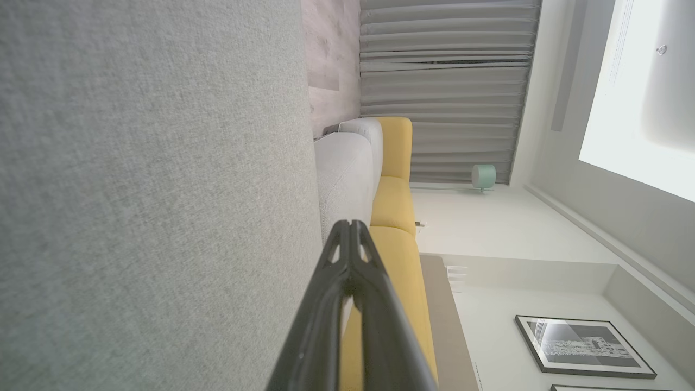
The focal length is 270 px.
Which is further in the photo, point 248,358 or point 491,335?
point 491,335

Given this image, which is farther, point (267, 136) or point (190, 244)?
point (267, 136)

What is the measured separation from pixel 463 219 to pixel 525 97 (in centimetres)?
187.1

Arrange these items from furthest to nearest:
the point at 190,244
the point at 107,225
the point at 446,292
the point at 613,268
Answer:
1. the point at 613,268
2. the point at 446,292
3. the point at 190,244
4. the point at 107,225

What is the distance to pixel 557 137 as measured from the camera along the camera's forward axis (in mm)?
2960

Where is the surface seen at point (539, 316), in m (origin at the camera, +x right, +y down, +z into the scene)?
(1.290, 0.733, 1.739)

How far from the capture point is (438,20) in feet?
9.869

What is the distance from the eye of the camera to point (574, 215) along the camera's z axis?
250.9 centimetres

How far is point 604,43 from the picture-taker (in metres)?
2.299

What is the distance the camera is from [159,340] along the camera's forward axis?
125 mm

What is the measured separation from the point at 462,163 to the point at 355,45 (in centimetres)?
202.3

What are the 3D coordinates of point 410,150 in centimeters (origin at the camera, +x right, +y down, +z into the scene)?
(67.3, -61.2, 283.9)

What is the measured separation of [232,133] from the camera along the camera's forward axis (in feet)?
0.568

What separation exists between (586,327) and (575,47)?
2818mm

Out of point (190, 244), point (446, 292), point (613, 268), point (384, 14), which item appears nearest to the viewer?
point (190, 244)

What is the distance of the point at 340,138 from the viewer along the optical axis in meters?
1.327

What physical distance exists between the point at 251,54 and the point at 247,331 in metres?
0.206

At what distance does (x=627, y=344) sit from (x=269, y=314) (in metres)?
2.279

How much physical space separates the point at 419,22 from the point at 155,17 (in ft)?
12.172

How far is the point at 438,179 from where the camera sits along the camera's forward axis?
3717 millimetres

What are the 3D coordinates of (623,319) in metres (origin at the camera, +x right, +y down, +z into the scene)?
(1.854, 0.756, 1.681)

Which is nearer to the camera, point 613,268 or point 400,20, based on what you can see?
point 613,268

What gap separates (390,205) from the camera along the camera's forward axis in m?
2.095
